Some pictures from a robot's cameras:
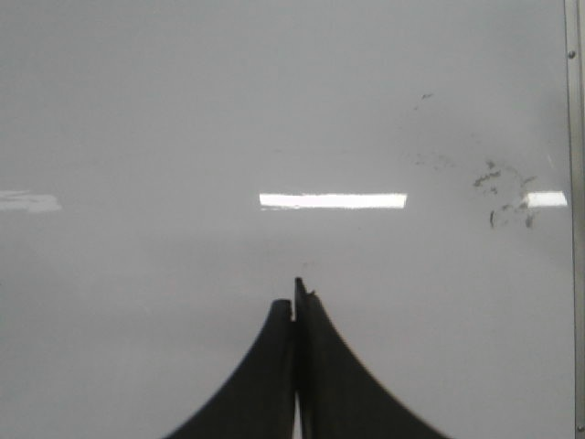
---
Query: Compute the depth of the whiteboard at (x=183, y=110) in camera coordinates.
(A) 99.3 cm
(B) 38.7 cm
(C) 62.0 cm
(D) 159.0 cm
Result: (B) 38.7 cm
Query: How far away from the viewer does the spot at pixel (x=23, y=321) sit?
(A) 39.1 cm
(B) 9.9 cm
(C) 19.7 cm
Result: (A) 39.1 cm
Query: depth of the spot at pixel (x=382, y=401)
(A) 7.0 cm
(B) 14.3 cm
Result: (A) 7.0 cm
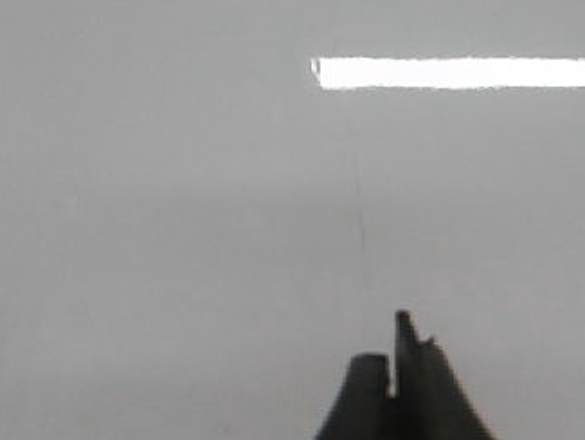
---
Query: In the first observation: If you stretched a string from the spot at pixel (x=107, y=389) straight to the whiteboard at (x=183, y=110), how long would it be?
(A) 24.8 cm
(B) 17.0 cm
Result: (A) 24.8 cm
